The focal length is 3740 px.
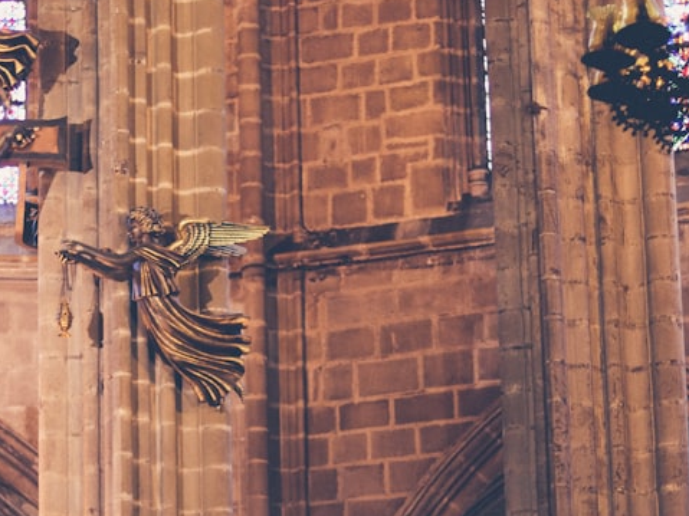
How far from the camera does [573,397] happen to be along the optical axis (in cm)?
1861

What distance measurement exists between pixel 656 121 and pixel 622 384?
2.80 meters

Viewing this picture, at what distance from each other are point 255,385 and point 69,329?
3.75m

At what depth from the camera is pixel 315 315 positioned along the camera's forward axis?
22581 mm

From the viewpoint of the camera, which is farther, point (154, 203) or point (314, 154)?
point (314, 154)

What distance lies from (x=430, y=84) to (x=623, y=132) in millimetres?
4012

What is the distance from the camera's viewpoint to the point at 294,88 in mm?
22934

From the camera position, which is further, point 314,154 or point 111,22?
point 314,154

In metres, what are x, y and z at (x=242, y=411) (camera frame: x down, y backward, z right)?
(0.91, -22.04, -0.60)

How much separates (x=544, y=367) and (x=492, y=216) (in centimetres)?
350

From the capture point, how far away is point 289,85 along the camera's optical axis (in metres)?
22.9

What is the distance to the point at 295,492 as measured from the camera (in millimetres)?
22290

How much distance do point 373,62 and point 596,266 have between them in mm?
4467

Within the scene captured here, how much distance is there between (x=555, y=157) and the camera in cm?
1892

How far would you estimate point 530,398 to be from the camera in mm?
18794

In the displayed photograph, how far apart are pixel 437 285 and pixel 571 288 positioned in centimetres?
375

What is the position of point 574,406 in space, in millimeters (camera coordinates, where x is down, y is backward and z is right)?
(736, -18596, 1143)

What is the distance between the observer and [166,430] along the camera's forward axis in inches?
722

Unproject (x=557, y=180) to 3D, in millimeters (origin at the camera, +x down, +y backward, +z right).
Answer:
(-391, -18867, 1071)

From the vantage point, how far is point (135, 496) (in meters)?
18.2

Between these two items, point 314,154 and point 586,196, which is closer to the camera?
point 586,196
